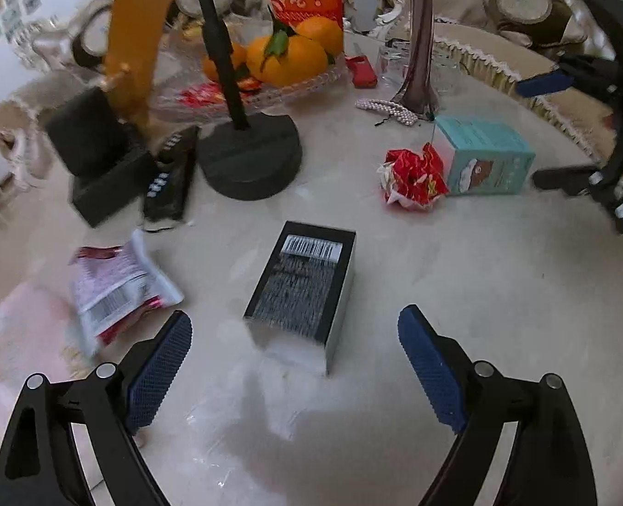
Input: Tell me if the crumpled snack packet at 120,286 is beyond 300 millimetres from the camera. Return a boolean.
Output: False
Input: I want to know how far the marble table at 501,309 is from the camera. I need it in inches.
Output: Around 6.0 inches.
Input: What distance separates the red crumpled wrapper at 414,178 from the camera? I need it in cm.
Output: Around 18.5 centimetres.
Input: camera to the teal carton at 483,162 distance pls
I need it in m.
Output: Around 0.178 metres.
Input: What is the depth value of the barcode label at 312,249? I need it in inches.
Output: Around 5.6 inches.
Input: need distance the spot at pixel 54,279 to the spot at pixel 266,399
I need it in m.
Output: Around 0.243 metres.
